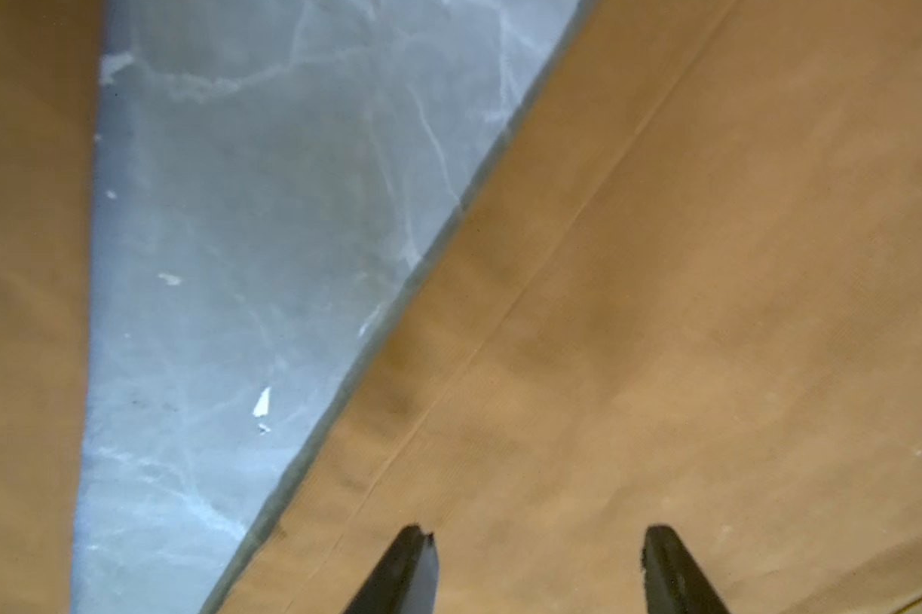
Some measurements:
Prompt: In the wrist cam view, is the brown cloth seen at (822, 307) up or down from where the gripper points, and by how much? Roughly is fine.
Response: up by 0.03 metres

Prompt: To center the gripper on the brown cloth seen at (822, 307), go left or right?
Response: right

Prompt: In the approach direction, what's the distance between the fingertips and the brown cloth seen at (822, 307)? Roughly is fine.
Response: 0.03 metres

